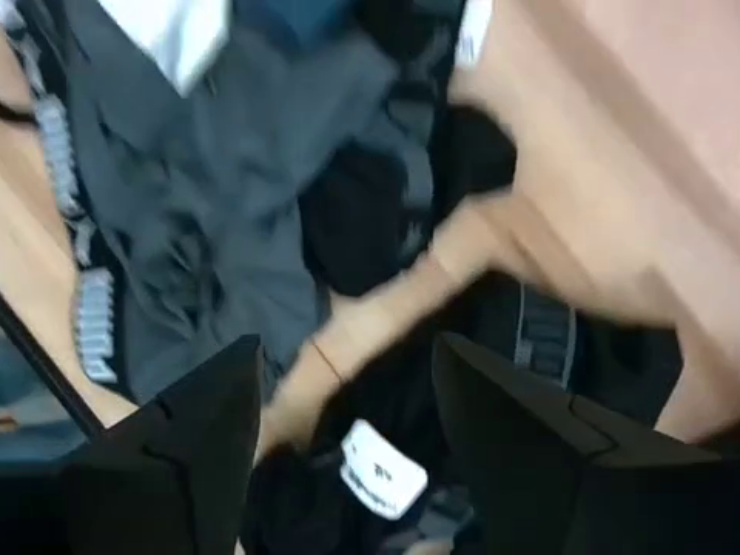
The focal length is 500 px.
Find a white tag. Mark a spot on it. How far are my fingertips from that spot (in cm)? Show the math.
Where the fingertips would meet: pixel (359, 363), depth: about 10.9 cm
White tag: pixel (380, 472), depth: about 25.7 cm
Forward = object depth - fingertip depth = 25.7 - 10.9 = 14.8 cm
Right of the fingertips: about 2.5 cm
Down from the fingertips: about 8.1 cm
Straight-line distance = sqrt(forward^2 + right^2 + down^2) = sqrt(14.8^2 + 2.5^2 + 8.1^2) = 17.1 cm
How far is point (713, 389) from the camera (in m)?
0.261
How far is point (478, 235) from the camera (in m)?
0.278
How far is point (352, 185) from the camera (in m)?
0.226
